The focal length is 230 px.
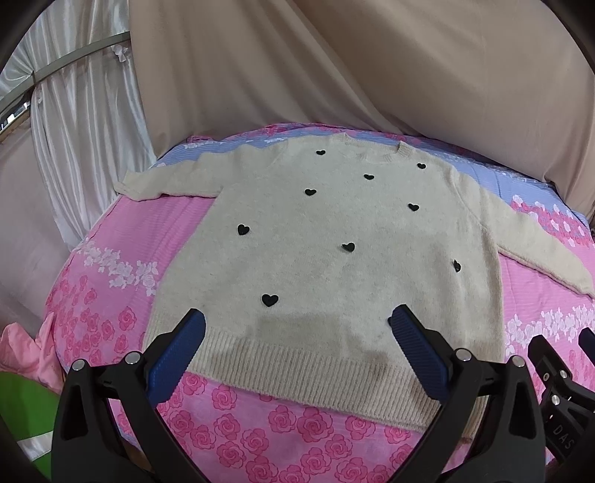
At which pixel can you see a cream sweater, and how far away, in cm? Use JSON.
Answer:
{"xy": [327, 238], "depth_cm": 32.7}

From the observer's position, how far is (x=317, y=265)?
298 millimetres

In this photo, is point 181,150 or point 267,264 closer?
point 267,264

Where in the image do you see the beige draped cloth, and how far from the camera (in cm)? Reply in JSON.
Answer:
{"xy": [372, 67], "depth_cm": 39.2}

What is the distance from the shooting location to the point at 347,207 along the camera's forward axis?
1.199ft

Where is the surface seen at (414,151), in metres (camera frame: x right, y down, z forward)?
(0.264, -0.207, 0.439)

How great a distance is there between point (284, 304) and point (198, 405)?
165 mm

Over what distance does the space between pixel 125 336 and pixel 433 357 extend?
366 mm

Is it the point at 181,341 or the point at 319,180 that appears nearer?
the point at 181,341

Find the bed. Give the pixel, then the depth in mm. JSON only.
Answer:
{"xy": [112, 260], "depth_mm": 346}

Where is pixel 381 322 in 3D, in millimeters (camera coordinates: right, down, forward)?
(97, 92, 240)

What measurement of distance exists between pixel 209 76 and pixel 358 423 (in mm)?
788

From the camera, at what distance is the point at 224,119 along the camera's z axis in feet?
2.016

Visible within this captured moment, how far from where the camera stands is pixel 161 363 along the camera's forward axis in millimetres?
64

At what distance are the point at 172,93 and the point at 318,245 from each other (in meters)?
0.626

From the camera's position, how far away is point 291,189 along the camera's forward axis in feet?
1.326

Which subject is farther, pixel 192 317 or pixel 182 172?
pixel 182 172

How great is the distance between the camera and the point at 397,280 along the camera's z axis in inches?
10.73

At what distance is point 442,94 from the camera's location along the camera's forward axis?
1.179ft

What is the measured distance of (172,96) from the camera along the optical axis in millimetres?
501
